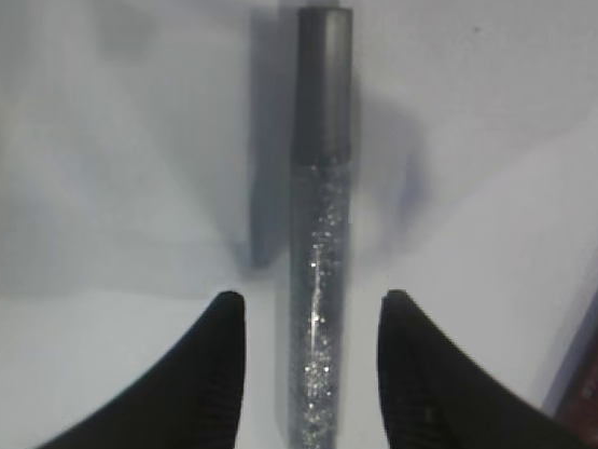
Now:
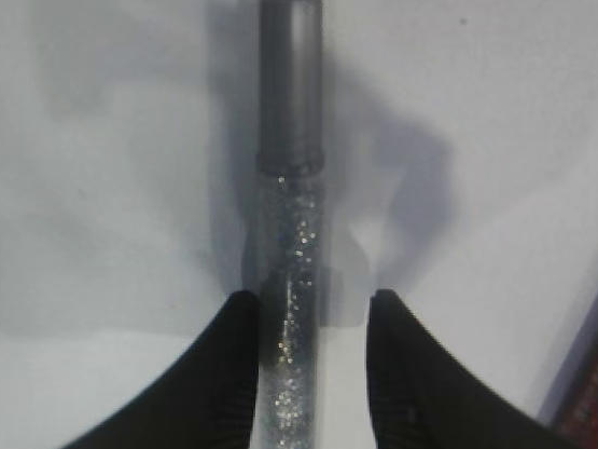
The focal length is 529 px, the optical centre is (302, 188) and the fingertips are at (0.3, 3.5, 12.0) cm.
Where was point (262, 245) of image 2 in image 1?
[295, 226]
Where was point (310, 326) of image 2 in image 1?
[337, 301]
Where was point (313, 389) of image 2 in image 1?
[338, 361]
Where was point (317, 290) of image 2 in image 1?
[344, 266]
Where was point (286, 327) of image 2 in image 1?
[314, 302]
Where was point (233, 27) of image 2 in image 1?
[273, 36]
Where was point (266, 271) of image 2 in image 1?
[298, 250]
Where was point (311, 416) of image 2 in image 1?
[336, 387]
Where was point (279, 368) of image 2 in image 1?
[307, 340]
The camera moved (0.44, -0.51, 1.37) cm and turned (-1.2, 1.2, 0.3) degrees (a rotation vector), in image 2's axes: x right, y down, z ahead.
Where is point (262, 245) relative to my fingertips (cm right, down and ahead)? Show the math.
In image 1: (295, 226)
Lens distortion: small
Without the rotation = (295, 226) rotated by (1.2, -1.2, -0.3) degrees = (284, 215)
Disparity in y = 215 - 245 = -30 px
Pixels from centre = 215 - 188 = 27 px
Depth = (focal length * move down - pixels from centre * move ahead) / disparity = (529 * (-0.51) - 27 * 1.37) / (-30) = (-269.79 - 36.99) / (-30) = -306.78 / (-30) = 10.2 cm
Right of the camera = (x - centre x) * depth / focal length = (262 - 302) * 10.2 / 529 = -0.8 cm
Down from the camera = (y - centre y) * depth / focal length = (245 - 188) * 10.2 / 529 = 1.1 cm
Offset = (right, down, depth) - fingertips = (-0.8, 1.1, 10.2) - (0.3, 3.5, 12.0) = (-1.1, -2.4, -1.8) cm
Would the fingertips close on that exact spot? no
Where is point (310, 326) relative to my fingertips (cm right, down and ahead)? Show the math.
In image 1: (337, 301)
Lens distortion: small
Without the rotation = (337, 301) rotated by (1.2, -1.2, -0.3) degrees = (326, 289)
Disparity in y = 289 - 326 = -37 px
Pixels from centre = 289 - 188 = 101 px
Depth = (focal length * move down - pixels from centre * move ahead) / disparity = (529 * (-0.51) - 101 * 1.37) / (-37) = (-269.79 - 138.37) / (-37) = -408.16 / (-37) = 11.0 cm
Right of the camera = (x - centre x) * depth / focal length = (310 - 302) * 11.0 / 529 = 0.2 cm
Down from the camera = (y - centre y) * depth / focal length = (326 - 188) * 11.0 / 529 = 2.9 cm
Offset = (right, down, depth) - fingertips = (0.2, 2.9, 11.0) - (0.3, 3.5, 12.0) = (-0.1, -0.6, -1.0) cm
Would the fingertips close on that exact spot? yes
